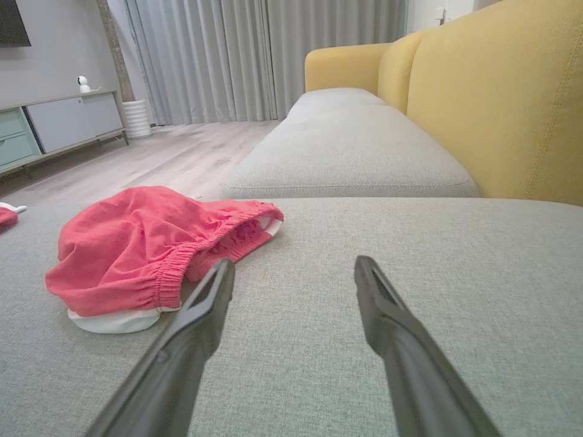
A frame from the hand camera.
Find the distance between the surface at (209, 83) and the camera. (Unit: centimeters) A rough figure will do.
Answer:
Depth: 365 centimeters.
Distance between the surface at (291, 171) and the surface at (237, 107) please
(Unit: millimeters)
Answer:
Straight line: 3362 millimeters.
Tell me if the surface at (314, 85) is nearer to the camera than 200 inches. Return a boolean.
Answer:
true
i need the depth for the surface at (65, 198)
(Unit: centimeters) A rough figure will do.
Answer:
Looks like 167 centimeters.
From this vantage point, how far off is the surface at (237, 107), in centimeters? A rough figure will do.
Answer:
Looks like 372 centimeters.
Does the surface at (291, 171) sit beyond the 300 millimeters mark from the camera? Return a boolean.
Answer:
true
